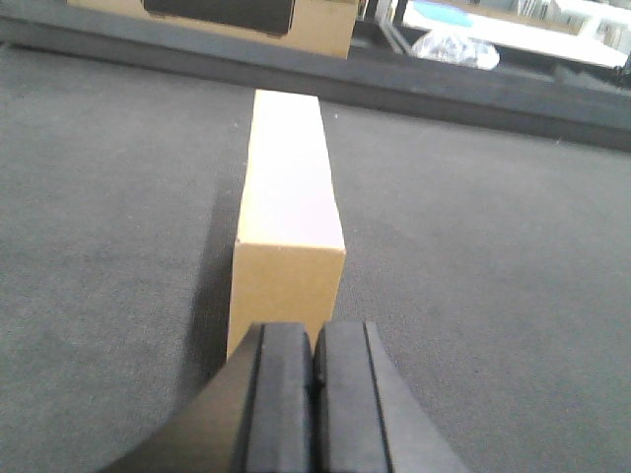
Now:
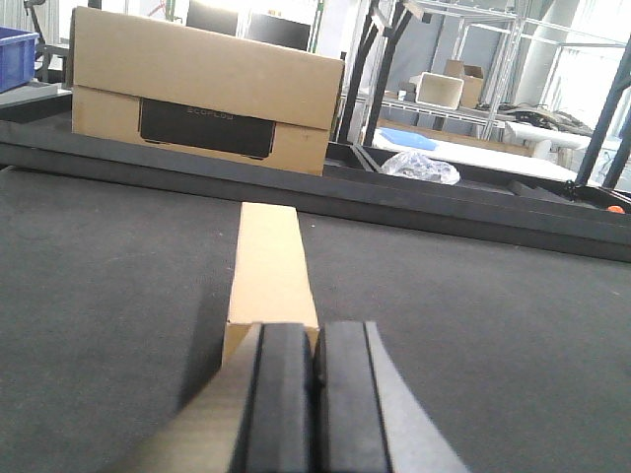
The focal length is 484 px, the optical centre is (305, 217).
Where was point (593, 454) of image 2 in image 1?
[628, 370]
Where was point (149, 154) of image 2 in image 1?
[155, 30]
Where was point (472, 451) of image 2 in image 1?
[501, 365]
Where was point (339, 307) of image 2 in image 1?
[363, 209]
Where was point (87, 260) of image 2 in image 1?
[91, 152]
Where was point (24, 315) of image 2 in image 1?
[25, 212]
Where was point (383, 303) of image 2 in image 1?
[410, 203]
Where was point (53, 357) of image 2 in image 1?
[58, 258]
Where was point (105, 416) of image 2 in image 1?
[114, 323]
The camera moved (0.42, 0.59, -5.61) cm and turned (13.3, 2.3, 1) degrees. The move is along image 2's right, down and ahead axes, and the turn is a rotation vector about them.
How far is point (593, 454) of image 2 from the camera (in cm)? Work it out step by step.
Same point in image 1: (628, 370)
Lens distortion: small
Without the rotation = (628, 370) rotated by (-13.3, -2.3, -1) degrees = (637, 493)
Parallax in x = 637 − 593 = 44 px
Pixels from centre = 637 − 305 = 332 px
Depth = (focal length × move right − pixels from centre × move ahead) ÷ parallax = (484 × 0.42 − 332 × (-5.61)) ÷ 44 = (203.28 − (-1862.52)) ÷ 44 = 2065.8 ÷ 44 = 47.0 cm
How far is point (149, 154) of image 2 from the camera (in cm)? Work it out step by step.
Same point in image 1: (155, 30)
Lens distortion: small
Without the rotation = (155, 30) rotated by (-13.3, -2.3, -1) degrees = (141, 152)
Parallax in x = 141 − 149 = -8 px, too small to triangulate
Estimated depth ≈ 88.1 cm
